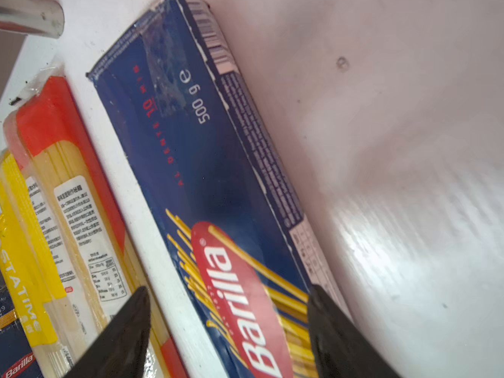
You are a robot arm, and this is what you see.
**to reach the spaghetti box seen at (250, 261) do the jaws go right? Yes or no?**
Yes.

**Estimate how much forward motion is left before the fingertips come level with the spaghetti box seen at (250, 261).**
1.8 centimeters.

